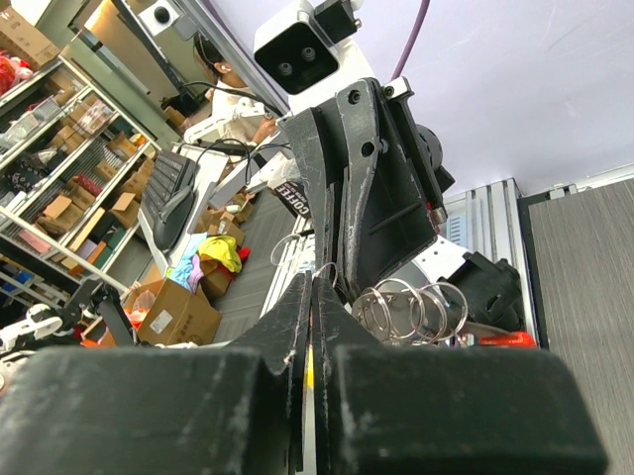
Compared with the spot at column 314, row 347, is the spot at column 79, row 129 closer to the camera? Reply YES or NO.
NO

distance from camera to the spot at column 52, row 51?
about 3.46 m

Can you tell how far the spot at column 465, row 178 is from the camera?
about 0.75 m

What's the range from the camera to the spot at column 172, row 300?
about 2.35 m

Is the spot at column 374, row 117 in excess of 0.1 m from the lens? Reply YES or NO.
YES

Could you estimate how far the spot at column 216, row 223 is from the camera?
about 3.12 m

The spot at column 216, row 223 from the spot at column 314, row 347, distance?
about 3.15 m

